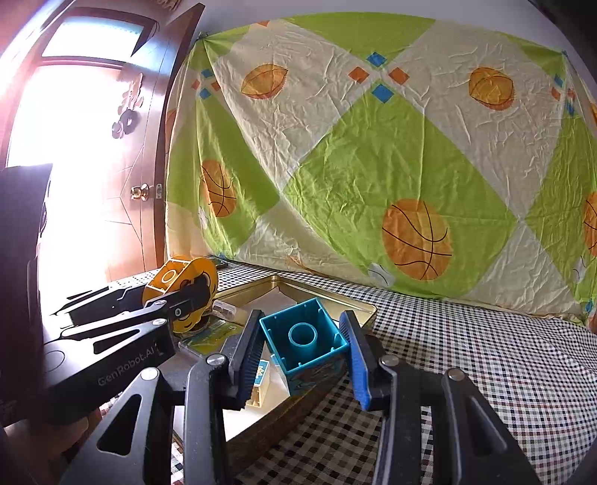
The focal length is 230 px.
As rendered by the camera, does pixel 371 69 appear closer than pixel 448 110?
No

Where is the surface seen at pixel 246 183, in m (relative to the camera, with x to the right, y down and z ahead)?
(-0.141, -0.189, 0.560)

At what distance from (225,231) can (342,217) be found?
0.318 meters

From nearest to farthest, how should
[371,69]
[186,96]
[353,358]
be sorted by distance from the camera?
[353,358] → [371,69] → [186,96]

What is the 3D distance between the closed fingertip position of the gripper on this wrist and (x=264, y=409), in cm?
11.9

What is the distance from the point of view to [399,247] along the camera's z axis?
433mm

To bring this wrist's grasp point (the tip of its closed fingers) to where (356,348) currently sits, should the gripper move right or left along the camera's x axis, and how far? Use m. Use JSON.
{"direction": "right", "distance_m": 0.021}

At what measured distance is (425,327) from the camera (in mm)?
341

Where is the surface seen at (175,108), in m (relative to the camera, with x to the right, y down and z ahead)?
(-0.432, -0.513, 0.579)

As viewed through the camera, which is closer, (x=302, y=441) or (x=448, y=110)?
(x=302, y=441)

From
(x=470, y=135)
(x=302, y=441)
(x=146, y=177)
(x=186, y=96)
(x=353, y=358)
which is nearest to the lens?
(x=353, y=358)

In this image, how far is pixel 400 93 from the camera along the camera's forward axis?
358 mm

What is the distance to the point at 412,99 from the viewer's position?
0.352 m

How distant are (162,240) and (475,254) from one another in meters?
0.930

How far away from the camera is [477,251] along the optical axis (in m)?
0.364

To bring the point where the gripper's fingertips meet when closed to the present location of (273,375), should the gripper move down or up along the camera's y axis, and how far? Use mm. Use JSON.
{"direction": "down", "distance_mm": 91}

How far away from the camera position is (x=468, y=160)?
0.335 metres

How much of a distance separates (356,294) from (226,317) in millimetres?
286

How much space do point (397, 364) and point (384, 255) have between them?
16.07 inches

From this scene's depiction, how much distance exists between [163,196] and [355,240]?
0.665 m

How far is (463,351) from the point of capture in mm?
262

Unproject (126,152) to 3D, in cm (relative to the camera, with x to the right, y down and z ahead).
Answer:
(-79.0, -47.0, 73.0)

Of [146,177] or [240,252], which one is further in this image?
[146,177]

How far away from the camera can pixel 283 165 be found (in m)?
0.500

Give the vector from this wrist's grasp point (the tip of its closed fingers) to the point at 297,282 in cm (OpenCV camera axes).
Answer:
(-0.7, 0.8, 26.0)

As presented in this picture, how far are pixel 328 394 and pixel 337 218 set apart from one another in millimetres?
358

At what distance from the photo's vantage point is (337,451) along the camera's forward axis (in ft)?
0.447
